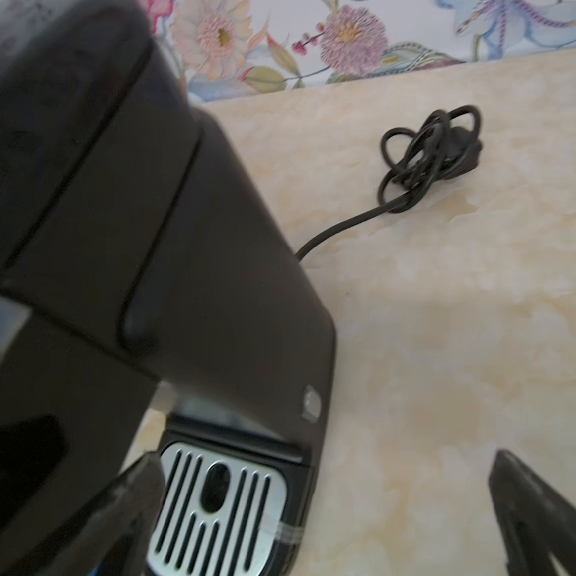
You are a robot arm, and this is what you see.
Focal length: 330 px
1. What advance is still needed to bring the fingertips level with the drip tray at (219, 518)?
2.9 inches
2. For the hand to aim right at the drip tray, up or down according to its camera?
down
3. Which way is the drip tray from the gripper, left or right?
left
